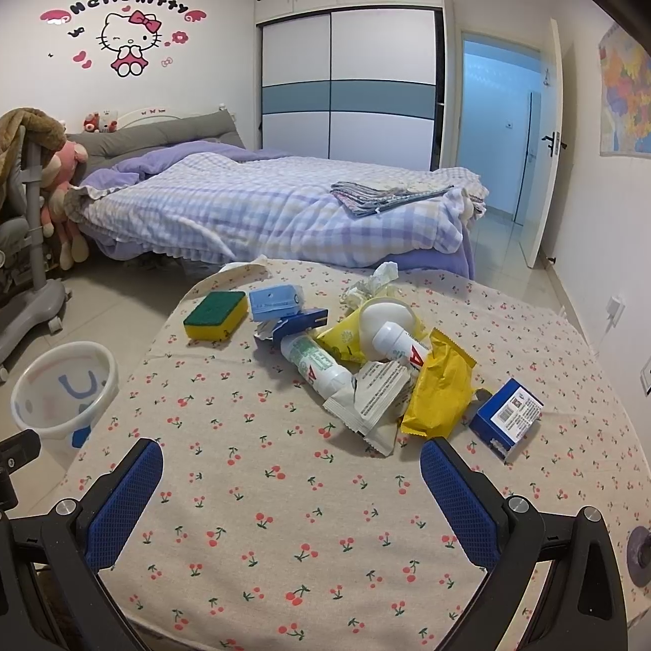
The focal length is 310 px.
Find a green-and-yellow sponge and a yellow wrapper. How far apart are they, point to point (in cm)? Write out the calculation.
Green-and-yellow sponge: at (215, 313), depth: about 38.7 cm
Yellow wrapper: at (439, 396), depth: about 26.8 cm
Difference across the image: about 25.7 cm
Depth difference = 38.7 - 26.8 = 11.9 cm
Straight-line distance = sqrt(difference across the image^2 + depth difference^2) = sqrt(25.7^2 + 11.9^2) = 28.3 cm
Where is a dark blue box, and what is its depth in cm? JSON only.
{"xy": [510, 413], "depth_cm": 26.5}
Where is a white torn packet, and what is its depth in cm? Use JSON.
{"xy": [372, 401], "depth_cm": 26.7}
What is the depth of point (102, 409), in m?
0.332
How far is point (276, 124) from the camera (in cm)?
230.1
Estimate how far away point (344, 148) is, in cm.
213.2
